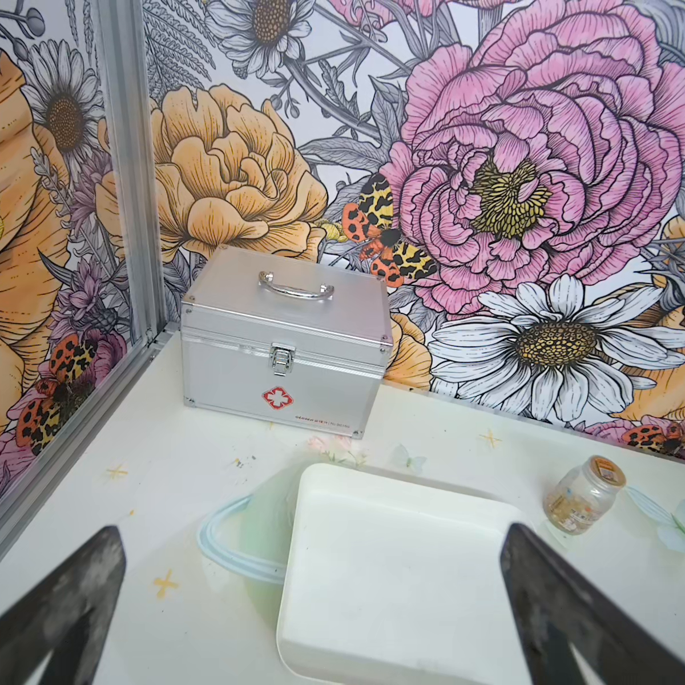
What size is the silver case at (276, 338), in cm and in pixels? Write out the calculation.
Physical span ≈ 24.9 cm
Opposite edges: (182, 320), (389, 361)
Apparent span = √((389 − 182)² + (361 − 320)²) = 211 px
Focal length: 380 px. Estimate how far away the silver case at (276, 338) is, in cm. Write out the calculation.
Depth = focal length × physical span ÷ apparent span = 380 × 24.9 ÷ 211 = 44.8 cm
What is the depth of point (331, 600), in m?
0.379
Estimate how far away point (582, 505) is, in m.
0.453
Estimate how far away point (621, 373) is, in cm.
57.5
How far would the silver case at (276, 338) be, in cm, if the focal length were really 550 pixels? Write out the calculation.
Depth = focal length × physical span ÷ apparent span = 550 × 24.9 ÷ 211 = 64.9 cm
